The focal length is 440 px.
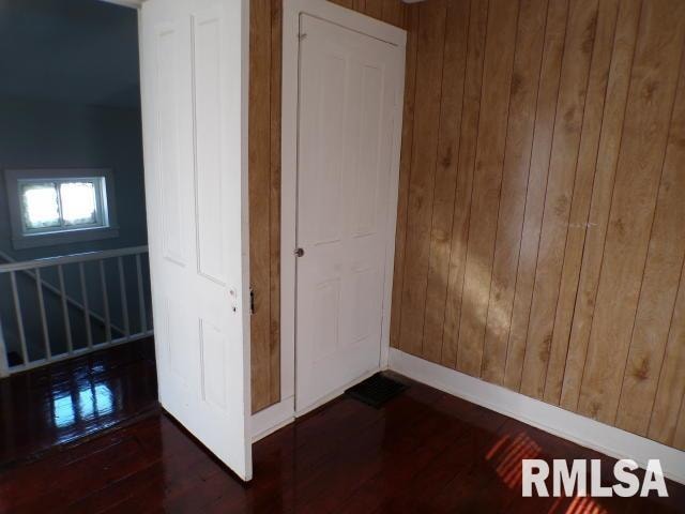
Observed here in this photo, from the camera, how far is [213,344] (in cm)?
199

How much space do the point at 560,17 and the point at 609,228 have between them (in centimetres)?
102

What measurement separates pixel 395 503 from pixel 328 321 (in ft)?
3.28

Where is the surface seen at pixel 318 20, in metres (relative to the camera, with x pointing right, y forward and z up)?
(-0.12, 2.13, 1.14)

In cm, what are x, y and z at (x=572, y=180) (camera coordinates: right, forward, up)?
(112, 217, 37)

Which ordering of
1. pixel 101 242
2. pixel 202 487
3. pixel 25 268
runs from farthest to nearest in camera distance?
pixel 101 242 > pixel 25 268 > pixel 202 487

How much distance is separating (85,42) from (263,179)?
213 centimetres

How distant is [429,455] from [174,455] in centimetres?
125

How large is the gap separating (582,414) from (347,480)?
128cm

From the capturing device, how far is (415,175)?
2738mm

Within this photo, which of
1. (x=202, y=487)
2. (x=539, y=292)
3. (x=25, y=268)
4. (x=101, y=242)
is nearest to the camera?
(x=202, y=487)

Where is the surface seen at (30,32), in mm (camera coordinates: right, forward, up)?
(-2043, 2902, 1468)

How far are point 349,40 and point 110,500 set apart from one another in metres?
2.42

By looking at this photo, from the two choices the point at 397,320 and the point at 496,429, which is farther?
the point at 397,320

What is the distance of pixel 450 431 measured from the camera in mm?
2412

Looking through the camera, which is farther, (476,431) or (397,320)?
(397,320)

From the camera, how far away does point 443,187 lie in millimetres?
2619

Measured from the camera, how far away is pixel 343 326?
267 cm

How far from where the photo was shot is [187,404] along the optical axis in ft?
7.41

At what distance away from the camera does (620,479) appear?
6.86 ft

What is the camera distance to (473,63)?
7.89 ft

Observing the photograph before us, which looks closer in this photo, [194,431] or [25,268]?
[194,431]

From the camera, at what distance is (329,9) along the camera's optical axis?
2162mm
